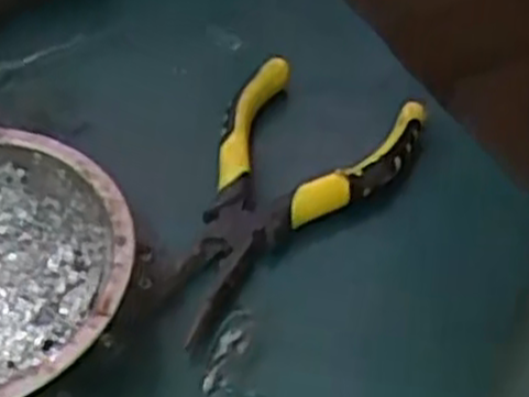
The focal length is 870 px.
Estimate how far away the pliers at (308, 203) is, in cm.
35.1
